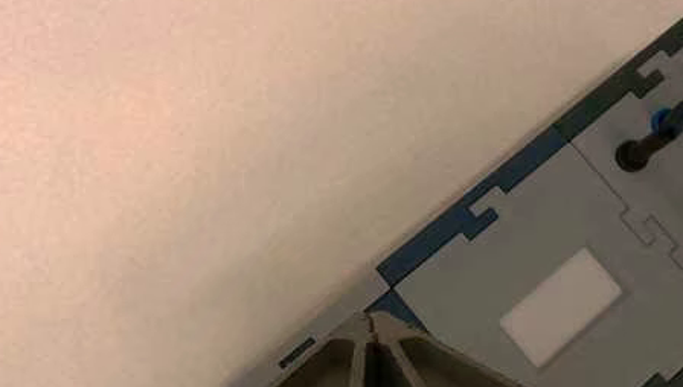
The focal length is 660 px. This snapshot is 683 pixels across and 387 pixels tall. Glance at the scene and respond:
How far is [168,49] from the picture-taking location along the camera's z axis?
37.4 centimetres

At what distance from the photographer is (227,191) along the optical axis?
0.357 metres

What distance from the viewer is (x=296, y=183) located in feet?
1.182

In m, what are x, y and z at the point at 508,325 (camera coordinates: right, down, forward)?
(0.067, 0.053, 0.264)

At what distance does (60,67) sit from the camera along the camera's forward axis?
36.8cm

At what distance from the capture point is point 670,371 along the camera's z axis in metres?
0.264

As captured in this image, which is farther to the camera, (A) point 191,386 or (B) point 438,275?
(A) point 191,386

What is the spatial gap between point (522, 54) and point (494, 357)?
0.196 m

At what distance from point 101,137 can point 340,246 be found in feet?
0.471

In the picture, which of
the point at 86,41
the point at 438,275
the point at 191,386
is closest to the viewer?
the point at 438,275

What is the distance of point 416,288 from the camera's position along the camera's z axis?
264mm

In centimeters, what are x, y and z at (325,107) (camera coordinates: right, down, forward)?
(-0.9, -4.8, 37.1)

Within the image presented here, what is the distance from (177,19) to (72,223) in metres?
0.129

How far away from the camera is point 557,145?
0.927 feet

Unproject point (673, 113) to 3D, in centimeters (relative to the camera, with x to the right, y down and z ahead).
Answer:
(13.7, -3.3, 27.7)

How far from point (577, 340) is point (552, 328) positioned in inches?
0.43

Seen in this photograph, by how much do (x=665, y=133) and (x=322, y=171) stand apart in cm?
17.1

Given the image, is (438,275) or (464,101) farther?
(464,101)

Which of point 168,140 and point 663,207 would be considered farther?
point 168,140

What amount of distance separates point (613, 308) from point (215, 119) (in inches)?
8.78

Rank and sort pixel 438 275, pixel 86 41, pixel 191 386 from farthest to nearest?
pixel 86 41 > pixel 191 386 > pixel 438 275

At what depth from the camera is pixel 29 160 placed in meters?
0.354

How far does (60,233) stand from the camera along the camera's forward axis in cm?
34.6
